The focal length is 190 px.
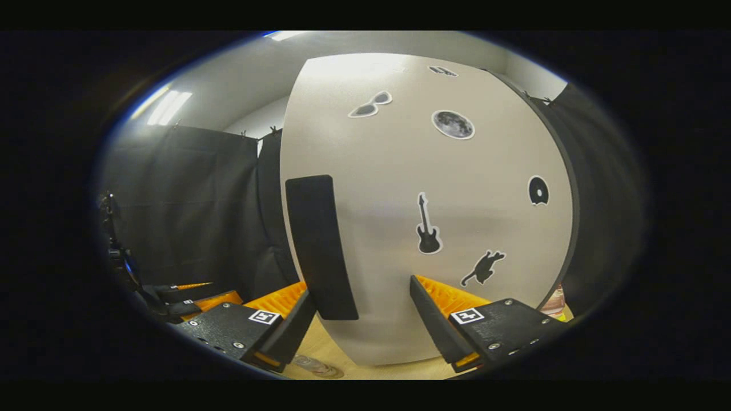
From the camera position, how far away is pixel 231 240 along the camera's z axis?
3.473 ft

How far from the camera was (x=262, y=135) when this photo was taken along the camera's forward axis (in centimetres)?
119.8

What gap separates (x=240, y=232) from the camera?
1.062 meters

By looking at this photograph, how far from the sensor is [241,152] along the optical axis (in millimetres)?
1128

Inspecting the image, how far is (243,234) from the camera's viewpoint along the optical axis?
1.058 meters

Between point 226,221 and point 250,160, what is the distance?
55.4 cm

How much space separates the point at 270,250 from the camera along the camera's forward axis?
3.365ft

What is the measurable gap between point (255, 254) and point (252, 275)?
0.202 meters

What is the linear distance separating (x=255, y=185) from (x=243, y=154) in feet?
1.159

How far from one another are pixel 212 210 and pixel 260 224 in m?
0.524

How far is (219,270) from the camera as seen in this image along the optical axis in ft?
3.120

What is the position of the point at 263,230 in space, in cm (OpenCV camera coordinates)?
(-67.3, 15.1, 104.9)

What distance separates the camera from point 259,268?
1.036 metres

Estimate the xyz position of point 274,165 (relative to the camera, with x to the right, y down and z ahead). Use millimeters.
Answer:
(-632, -352, 1110)

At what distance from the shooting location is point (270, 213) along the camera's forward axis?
105.0cm

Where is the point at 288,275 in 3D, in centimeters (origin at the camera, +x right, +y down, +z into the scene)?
(-48.9, 47.2, 100.2)

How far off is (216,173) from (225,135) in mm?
387

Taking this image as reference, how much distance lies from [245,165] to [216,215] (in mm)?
502
